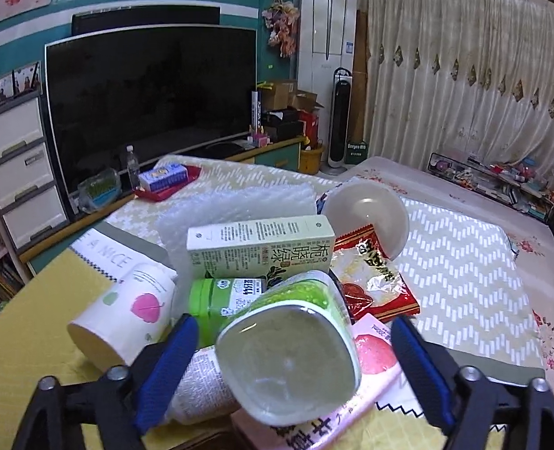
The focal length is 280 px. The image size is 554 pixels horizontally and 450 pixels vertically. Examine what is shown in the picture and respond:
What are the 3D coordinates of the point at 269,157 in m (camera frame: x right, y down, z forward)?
(-0.057, -0.485, 1.933)

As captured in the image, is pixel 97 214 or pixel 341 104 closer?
pixel 97 214

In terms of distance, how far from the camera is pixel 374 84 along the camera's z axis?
241.5 centimetres

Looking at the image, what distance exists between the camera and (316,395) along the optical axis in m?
0.087

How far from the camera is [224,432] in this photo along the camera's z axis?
0.123 meters

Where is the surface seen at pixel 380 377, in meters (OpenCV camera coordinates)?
(0.063, 0.093, 0.141)

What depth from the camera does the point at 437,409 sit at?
5.4 cm

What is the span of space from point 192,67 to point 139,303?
174.6 cm

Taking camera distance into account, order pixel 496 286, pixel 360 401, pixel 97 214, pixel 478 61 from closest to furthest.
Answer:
1. pixel 360 401
2. pixel 496 286
3. pixel 97 214
4. pixel 478 61

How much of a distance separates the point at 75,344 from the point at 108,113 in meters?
1.469

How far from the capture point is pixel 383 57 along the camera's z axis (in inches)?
87.36

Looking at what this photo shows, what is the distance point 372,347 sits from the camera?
0.159m

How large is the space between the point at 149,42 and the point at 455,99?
254.3cm

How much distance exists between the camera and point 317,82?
225.2 cm

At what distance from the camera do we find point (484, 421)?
1.52 inches

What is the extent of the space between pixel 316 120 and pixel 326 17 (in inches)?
40.57

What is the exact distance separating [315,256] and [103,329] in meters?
0.172

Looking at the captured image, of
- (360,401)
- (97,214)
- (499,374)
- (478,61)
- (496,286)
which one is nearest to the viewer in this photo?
(360,401)

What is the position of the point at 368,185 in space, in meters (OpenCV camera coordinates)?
(0.093, -0.041, 0.267)

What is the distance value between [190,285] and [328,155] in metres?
2.385

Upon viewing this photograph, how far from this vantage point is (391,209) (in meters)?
0.260

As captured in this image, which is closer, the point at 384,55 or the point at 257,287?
the point at 257,287

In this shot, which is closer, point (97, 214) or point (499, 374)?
point (499, 374)
